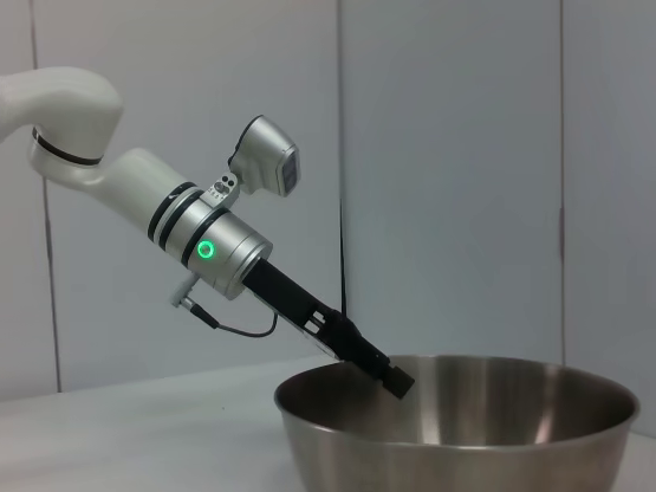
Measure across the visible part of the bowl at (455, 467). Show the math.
Real span ≈ 18.1 cm
Edge pixels: (296, 461), (619, 461)
Apparent span = 619 − 296 = 323 px
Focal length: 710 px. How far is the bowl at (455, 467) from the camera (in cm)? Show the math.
Distance from the camera = focal length × real span ÷ apparent span = 710 × 18.1 ÷ 323 = 39.8 cm
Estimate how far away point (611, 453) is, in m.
0.383
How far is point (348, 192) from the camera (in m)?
1.037
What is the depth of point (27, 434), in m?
0.717
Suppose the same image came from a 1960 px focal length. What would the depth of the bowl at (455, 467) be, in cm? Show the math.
Distance from the camera = focal length × real span ÷ apparent span = 1960 × 18.1 ÷ 323 = 109.8 cm
